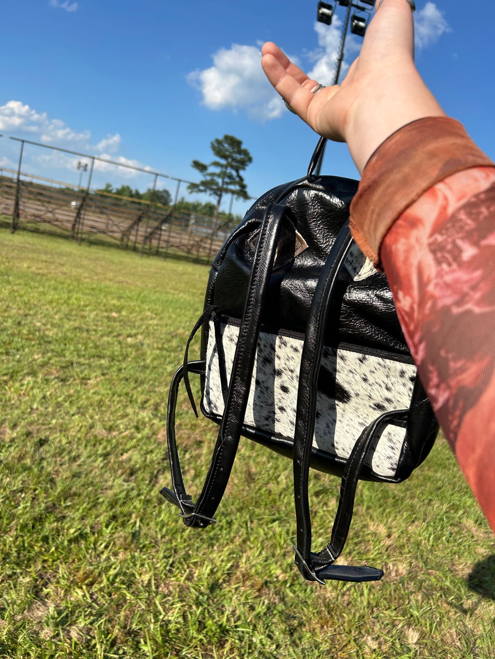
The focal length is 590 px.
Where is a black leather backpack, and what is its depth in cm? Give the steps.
Pixel: (303, 363)
Endpoints: (319, 142), (323, 580)
Size in the image = sqrt((323 - 319)^2 + (580 - 142)^2) = 438 px
True size ≈ 44.4 cm
Distance = focal length * true size / size in the image = 590 * 44.4 / 438 = 59.8 cm
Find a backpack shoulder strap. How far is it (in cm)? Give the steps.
Pixel: (307, 433)
Endpoints: (328, 578), (344, 225)
Size in the image = sqrt((344 - 328)^2 + (578 - 225)^2) = 353 px
True size ≈ 34.0 cm
Distance = focal length * true size / size in the image = 590 * 34.0 / 353 = 56.8 cm
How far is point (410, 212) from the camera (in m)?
0.329
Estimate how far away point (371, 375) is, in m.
0.572
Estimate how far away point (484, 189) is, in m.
0.320
